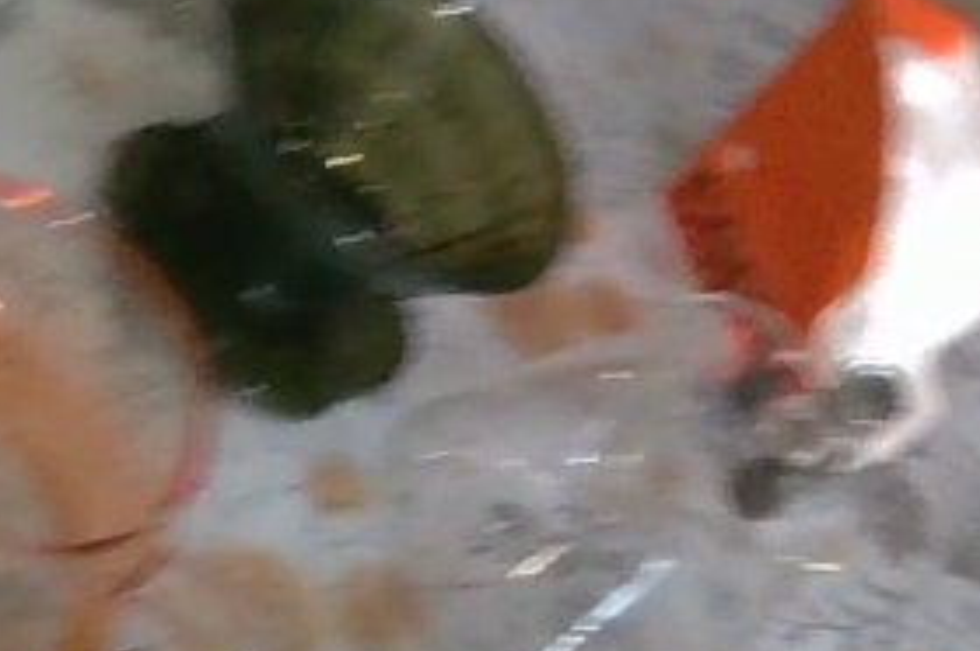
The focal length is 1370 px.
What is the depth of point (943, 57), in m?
0.47
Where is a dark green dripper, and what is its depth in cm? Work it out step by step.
Pixel: (383, 166)
Edges: (165, 267), (498, 41)
Span in the image = √((498 − 165)² + (267 − 41)²) = 402 px
Real span ≈ 10.9 cm
Depth = focal length × real span ÷ span in the image = 1370 × 10.9 ÷ 402 = 37.1 cm
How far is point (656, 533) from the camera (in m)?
0.46
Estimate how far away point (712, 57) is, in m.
0.63
